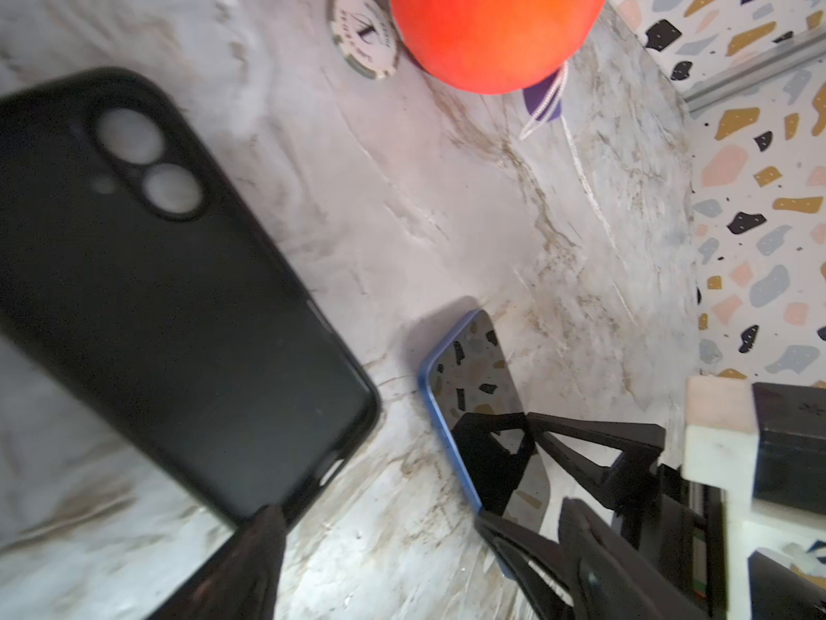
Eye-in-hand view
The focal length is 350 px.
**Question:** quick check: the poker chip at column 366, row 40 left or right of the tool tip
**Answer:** left

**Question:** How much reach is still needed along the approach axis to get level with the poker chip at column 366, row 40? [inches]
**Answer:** 6.1

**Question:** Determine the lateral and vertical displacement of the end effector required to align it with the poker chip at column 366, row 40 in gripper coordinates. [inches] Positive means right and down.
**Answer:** (-1.0, -5.1)

